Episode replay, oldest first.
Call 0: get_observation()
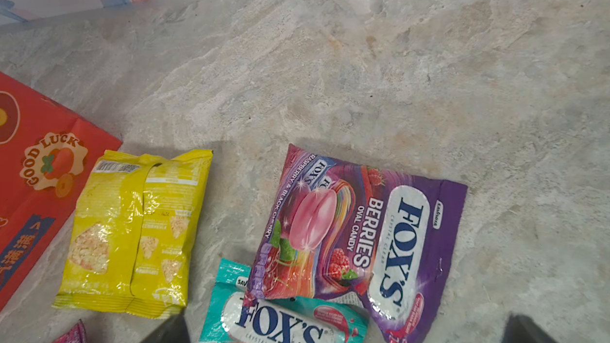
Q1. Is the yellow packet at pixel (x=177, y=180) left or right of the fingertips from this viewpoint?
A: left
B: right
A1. A

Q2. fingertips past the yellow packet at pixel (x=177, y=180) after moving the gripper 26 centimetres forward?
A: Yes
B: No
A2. A

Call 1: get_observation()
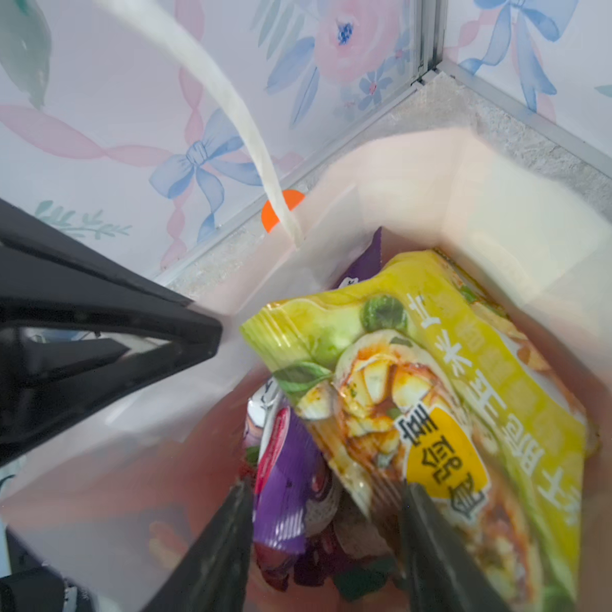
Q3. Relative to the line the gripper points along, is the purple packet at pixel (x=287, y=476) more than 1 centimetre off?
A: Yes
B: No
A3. A

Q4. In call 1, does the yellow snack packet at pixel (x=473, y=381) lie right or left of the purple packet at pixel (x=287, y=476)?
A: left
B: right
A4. B

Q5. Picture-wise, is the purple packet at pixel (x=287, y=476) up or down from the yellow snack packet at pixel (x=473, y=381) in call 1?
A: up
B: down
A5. B

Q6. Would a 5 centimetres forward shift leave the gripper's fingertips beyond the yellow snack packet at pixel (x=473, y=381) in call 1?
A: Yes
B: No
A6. A

